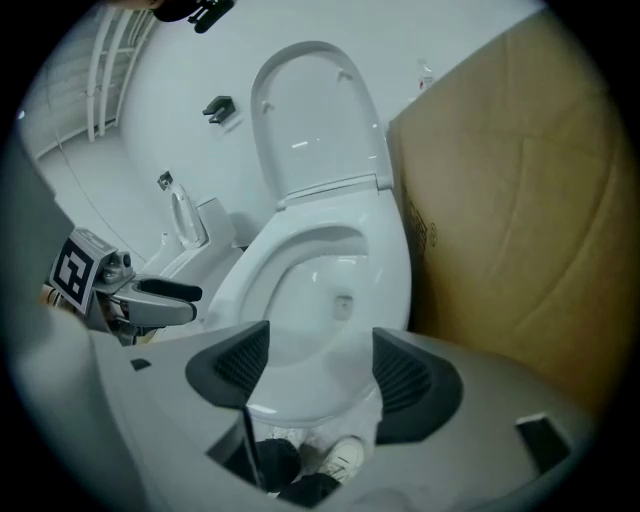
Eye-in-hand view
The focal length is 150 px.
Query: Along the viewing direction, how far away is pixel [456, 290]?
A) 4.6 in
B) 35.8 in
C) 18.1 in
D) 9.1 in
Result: A
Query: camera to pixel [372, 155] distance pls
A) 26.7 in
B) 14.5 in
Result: B
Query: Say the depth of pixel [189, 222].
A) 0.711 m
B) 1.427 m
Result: A
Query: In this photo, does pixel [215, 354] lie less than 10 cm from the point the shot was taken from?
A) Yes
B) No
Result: A
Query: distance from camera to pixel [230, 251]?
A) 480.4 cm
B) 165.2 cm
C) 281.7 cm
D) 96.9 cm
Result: D
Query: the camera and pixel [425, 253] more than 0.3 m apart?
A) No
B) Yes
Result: A
